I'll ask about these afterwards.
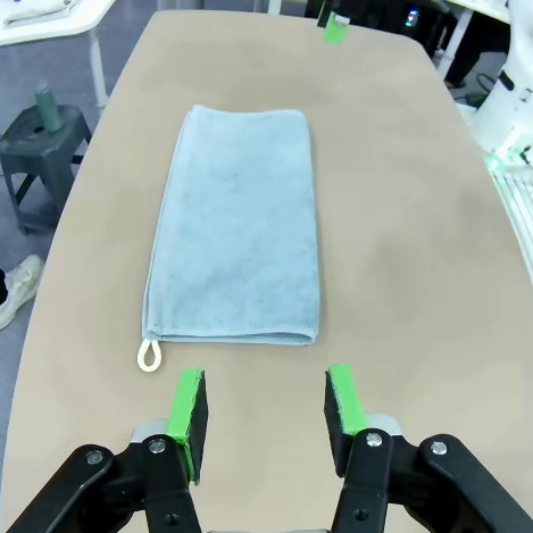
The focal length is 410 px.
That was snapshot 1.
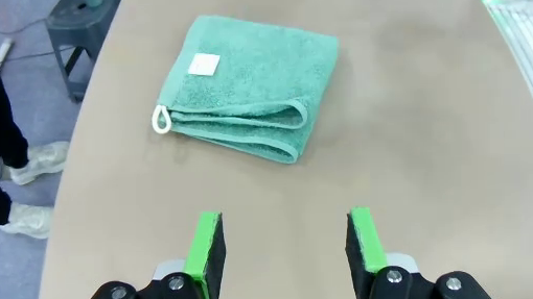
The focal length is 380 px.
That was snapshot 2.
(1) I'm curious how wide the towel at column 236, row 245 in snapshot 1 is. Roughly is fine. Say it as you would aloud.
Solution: eighteen centimetres
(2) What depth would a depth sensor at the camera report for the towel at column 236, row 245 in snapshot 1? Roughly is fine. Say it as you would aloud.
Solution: forty-four centimetres
